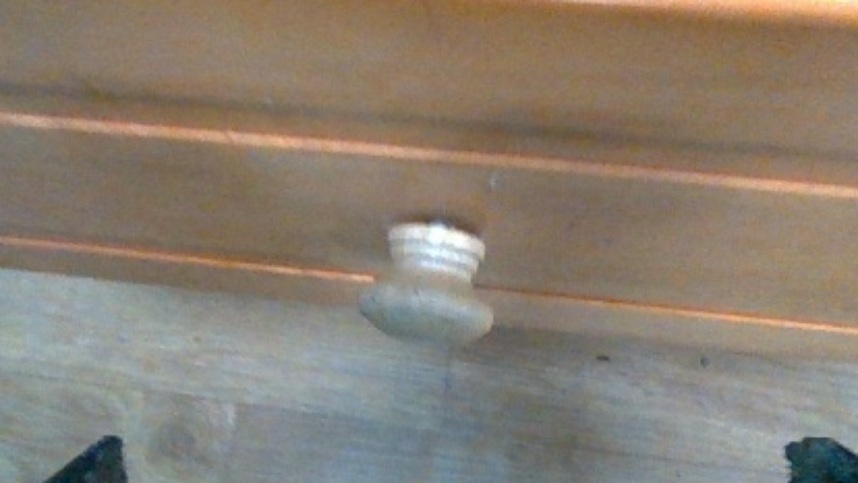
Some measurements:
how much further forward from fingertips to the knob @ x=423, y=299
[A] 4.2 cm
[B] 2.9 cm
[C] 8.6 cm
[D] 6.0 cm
A

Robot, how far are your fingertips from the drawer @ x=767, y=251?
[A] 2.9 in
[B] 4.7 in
A

